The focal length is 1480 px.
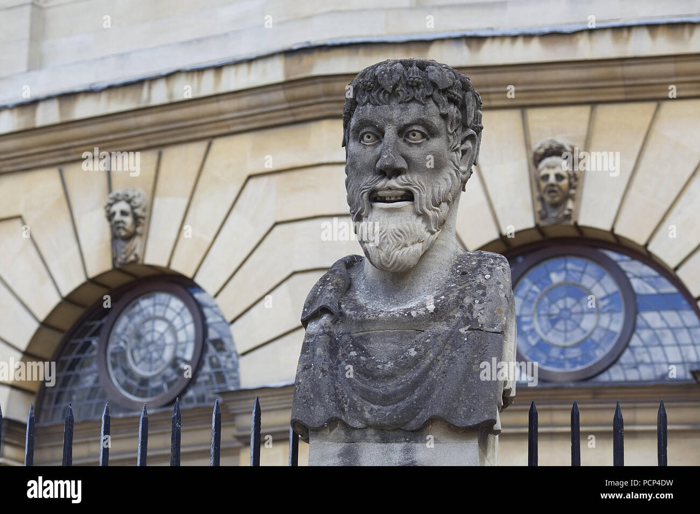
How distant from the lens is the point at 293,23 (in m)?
18.3

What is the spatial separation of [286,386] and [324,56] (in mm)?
3964

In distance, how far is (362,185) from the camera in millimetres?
7328

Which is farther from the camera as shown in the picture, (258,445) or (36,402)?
(36,402)

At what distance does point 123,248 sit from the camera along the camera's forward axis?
62.0 ft

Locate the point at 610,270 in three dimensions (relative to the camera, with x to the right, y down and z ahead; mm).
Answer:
(3003, 155, 17016)

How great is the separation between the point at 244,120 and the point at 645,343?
562cm

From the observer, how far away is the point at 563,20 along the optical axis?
678 inches

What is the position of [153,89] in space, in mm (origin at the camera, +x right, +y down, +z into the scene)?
(-2484, -2120, 18672)

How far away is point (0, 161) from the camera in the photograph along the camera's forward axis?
20.1m

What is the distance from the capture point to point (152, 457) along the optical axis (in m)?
18.1

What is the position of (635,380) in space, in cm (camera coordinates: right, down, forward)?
(319, 138, 1648)

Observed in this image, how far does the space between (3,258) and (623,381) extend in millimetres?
8479

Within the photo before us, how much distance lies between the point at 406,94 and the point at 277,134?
36.1 ft

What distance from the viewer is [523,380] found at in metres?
16.7

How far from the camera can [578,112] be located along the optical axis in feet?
55.7

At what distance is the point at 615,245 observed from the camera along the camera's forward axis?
17094mm

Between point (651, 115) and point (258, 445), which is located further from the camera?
point (651, 115)

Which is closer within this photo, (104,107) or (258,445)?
(258,445)

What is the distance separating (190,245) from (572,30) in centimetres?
542
